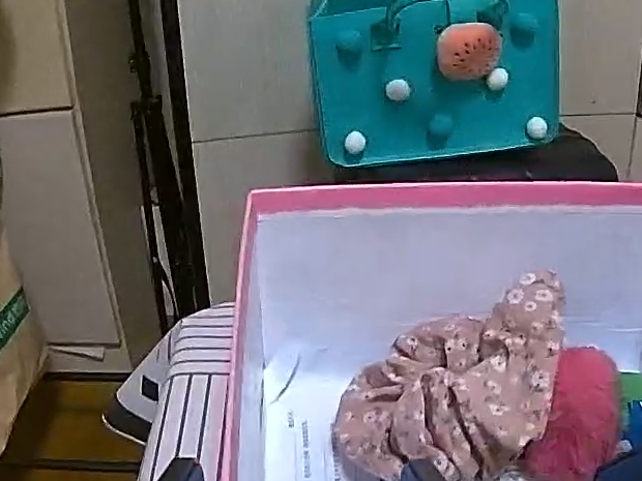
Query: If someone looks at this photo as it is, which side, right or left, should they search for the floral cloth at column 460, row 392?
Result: right
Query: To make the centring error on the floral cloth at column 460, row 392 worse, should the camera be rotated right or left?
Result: left
